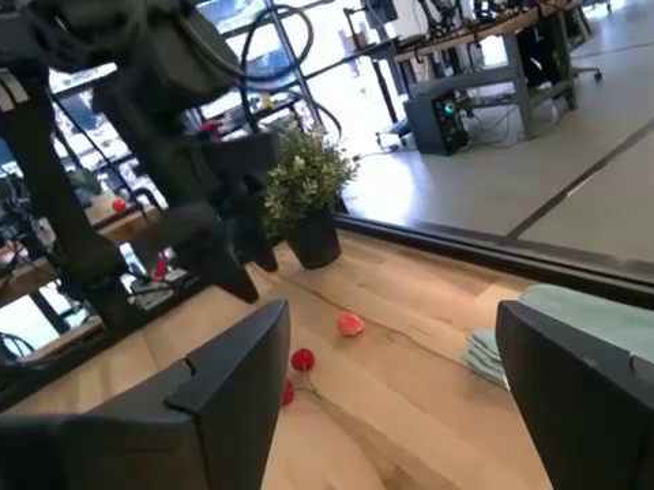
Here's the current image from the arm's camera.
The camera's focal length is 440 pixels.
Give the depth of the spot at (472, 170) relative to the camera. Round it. Around 269 cm
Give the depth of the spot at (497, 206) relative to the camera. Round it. Around 219 cm
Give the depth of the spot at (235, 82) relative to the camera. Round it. Around 35 cm
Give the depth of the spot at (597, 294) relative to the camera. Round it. Around 39 cm
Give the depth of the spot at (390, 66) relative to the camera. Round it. Around 342 cm
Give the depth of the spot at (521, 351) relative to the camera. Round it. Around 9 cm
